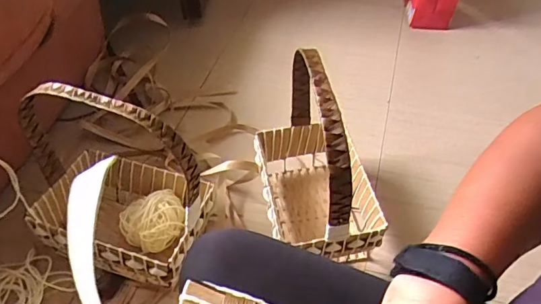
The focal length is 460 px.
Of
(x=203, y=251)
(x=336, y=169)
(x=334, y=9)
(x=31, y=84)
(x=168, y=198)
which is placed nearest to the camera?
(x=203, y=251)

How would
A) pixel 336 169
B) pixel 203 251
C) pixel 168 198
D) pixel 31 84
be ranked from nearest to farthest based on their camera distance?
pixel 203 251, pixel 336 169, pixel 168 198, pixel 31 84

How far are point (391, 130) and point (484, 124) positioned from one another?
334 mm

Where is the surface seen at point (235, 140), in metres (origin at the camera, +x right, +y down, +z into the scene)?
(-0.111, -0.037, 1.435)

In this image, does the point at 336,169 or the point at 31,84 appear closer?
the point at 336,169

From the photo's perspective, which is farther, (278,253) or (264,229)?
(264,229)

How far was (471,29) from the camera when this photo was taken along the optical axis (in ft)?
6.397

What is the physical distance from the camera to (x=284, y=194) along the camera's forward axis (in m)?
1.224

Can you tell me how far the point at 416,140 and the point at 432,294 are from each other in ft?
3.838

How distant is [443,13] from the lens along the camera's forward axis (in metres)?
1.875

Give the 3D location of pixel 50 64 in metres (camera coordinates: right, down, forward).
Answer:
(-0.702, -0.278, 1.454)

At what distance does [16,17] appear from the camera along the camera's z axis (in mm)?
980

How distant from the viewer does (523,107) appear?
1602mm

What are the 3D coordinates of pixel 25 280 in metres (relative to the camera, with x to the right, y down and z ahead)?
(-0.553, 0.291, 1.028)

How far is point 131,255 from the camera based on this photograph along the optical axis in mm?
924

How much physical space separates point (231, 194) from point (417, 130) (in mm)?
647

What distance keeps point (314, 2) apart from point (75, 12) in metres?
0.812

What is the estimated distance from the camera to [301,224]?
1.156 meters

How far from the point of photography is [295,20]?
1.657 m

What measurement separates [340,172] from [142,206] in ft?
1.619

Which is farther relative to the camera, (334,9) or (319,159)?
(334,9)

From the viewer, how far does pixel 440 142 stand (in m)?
1.436

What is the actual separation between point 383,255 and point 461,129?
2.064ft
